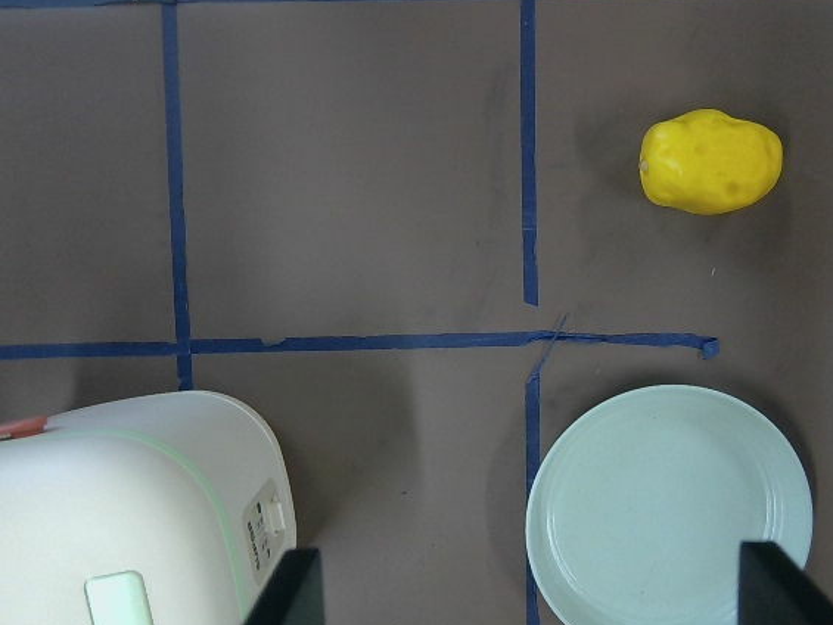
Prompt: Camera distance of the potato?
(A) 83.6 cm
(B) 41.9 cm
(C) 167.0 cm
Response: B

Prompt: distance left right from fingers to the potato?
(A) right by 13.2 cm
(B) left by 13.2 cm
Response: A

